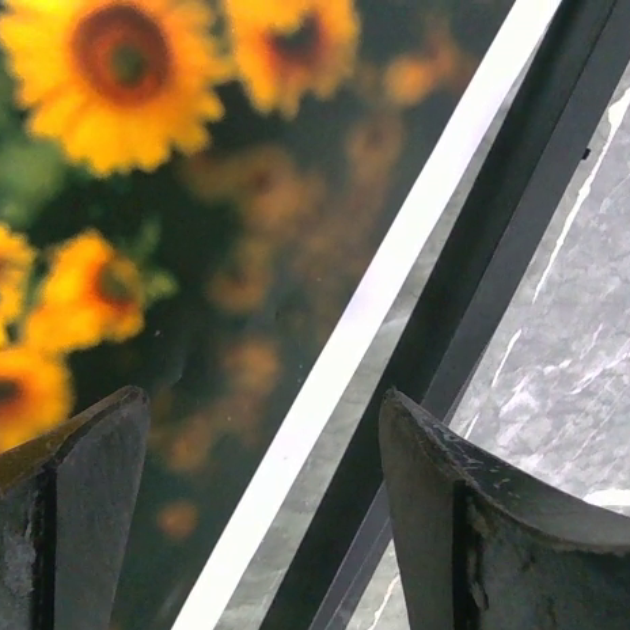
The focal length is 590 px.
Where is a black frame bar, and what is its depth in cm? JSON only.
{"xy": [596, 30], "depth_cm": 20.8}
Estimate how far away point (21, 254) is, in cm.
15.7
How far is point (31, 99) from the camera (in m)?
0.147
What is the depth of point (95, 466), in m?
0.109
